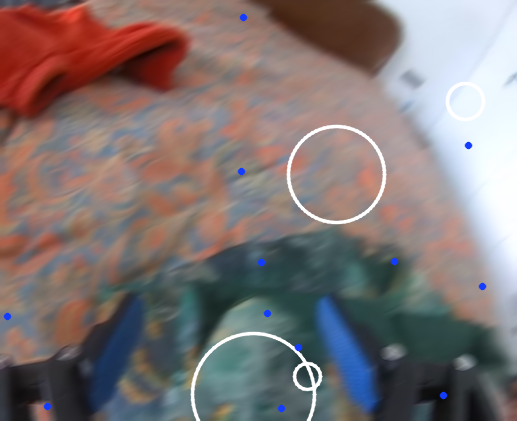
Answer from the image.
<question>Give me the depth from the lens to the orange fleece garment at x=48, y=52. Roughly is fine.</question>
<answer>Approx. 279 millimeters</answer>
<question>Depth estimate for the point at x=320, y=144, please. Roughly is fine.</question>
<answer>Approx. 559 millimeters</answer>
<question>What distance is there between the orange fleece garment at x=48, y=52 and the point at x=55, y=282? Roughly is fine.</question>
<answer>Approx. 365 millimeters</answer>
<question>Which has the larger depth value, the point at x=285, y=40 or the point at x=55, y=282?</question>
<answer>The point at x=285, y=40</answer>
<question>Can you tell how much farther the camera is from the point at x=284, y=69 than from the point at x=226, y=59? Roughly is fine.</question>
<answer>Approx. 163 millimeters</answer>
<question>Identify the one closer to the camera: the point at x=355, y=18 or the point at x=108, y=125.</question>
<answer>The point at x=108, y=125</answer>
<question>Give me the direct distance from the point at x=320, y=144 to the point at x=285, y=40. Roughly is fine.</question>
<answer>Approx. 976 millimeters</answer>
